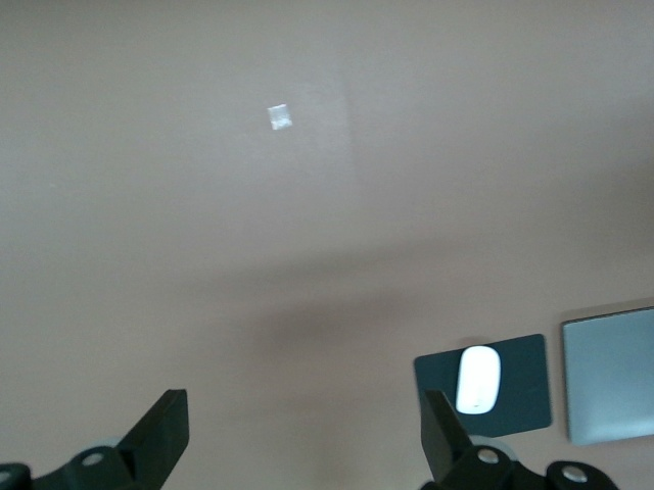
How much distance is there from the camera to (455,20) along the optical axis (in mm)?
517

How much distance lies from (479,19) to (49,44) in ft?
1.842

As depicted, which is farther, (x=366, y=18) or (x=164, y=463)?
(x=366, y=18)

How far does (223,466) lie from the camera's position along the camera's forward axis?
24.85 inches

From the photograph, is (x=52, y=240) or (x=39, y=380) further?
(x=39, y=380)

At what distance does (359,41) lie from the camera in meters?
0.519

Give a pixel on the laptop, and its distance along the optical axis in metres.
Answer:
(612, 372), 0.613 metres

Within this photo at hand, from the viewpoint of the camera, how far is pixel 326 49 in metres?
0.520

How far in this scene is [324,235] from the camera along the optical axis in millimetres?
567

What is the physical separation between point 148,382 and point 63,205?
0.286 meters

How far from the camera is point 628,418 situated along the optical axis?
0.630 meters

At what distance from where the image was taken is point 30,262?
0.562m

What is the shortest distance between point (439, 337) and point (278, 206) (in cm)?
31.1

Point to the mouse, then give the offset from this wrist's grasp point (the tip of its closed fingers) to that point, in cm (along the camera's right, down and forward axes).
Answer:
[477, 378], offset (23.3, 13.2, 42.9)

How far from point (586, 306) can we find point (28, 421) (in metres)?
0.873

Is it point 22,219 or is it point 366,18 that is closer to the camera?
point 366,18

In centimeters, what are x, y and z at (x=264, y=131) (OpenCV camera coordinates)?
(-9.0, -16.1, 53.8)

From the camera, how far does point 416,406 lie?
621 mm

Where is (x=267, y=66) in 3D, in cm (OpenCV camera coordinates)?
(-8.3, -24.2, 52.2)
